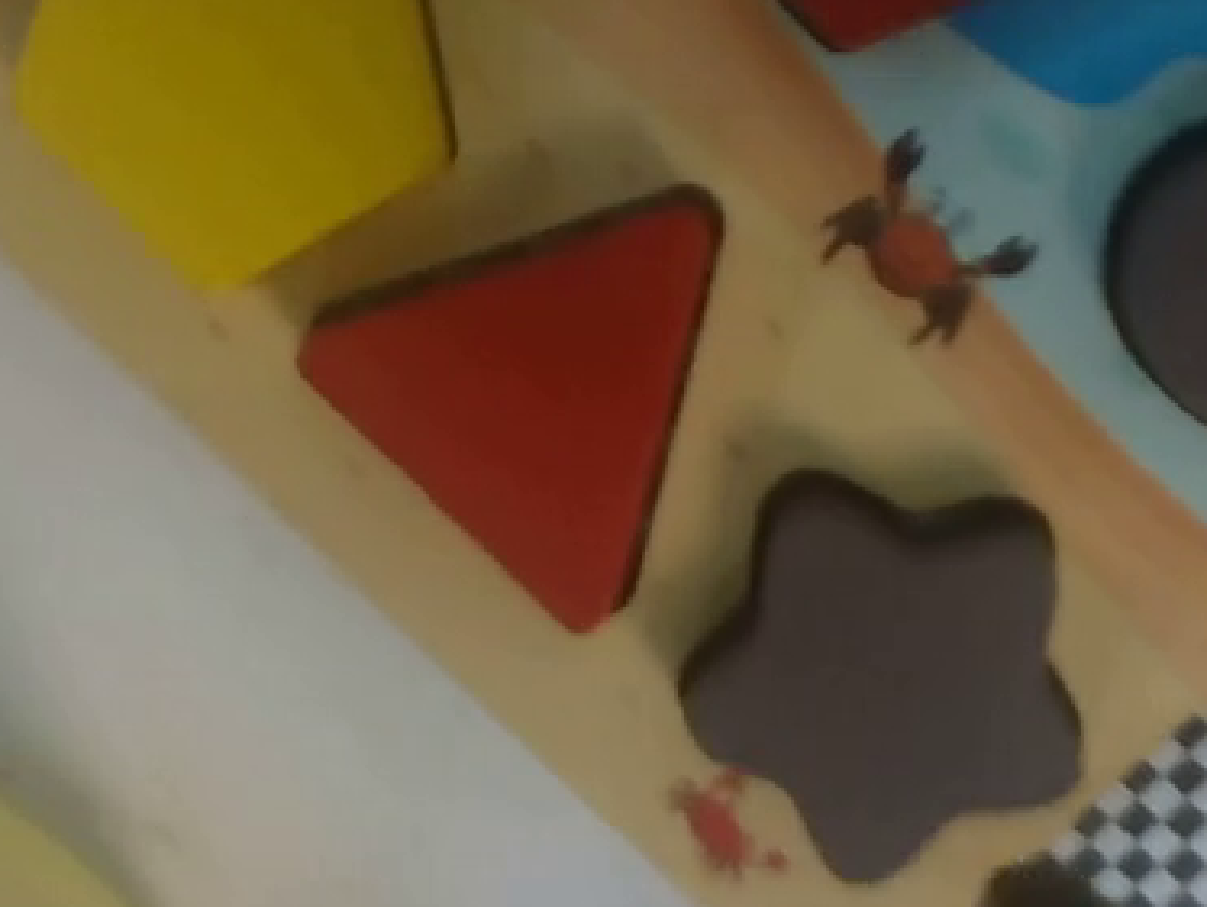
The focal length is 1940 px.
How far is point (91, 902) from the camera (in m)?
0.19
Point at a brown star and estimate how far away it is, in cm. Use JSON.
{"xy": [885, 676], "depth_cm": 17.2}
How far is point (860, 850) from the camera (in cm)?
17.8
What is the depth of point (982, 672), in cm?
17.1
